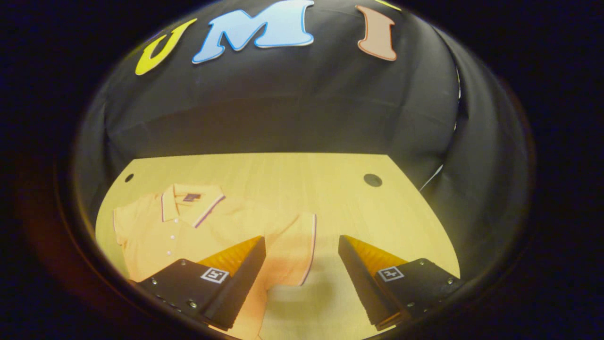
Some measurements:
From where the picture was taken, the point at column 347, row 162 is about 18in away.
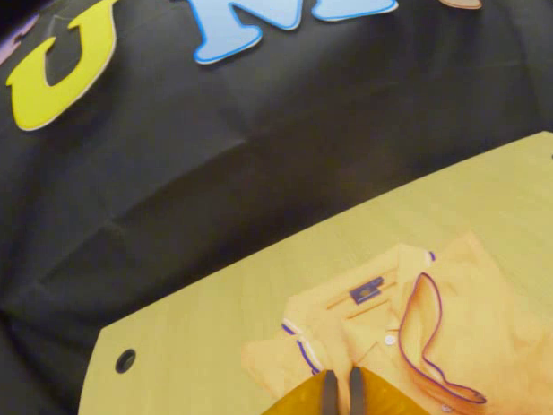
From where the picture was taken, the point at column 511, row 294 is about 7in away.
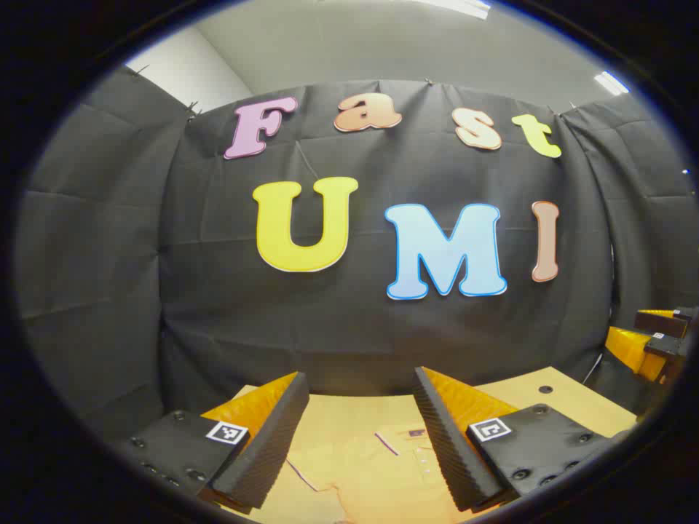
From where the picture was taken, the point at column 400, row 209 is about 29in away.
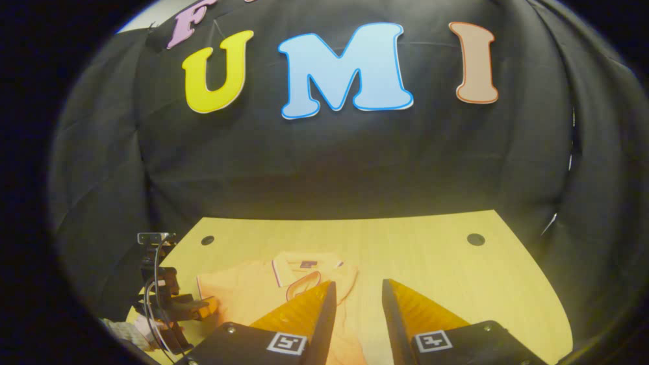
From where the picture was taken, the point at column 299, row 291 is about 15in away.
